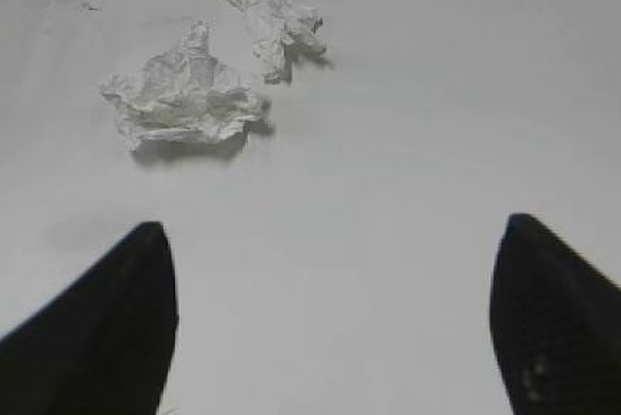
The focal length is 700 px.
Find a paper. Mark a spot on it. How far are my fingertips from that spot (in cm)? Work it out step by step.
Where the fingertips would meet: at (339, 275), depth ≈ 12.1 cm
Paper: at (191, 99), depth ≈ 38.5 cm
Forward = object depth − fingertip depth = 38.5 − 12.1 = 26.4 cm
Right of the fingertips ≈ -8.3 cm
Down from the fingertips ≈ -4.1 cm
Total distance = √(forward² + right² + down²) = √(26.4² + (-8.3)² + (-4.1)²) = 28.0 cm
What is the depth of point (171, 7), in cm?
43.1
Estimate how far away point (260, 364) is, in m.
0.30
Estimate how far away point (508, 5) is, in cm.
44.4
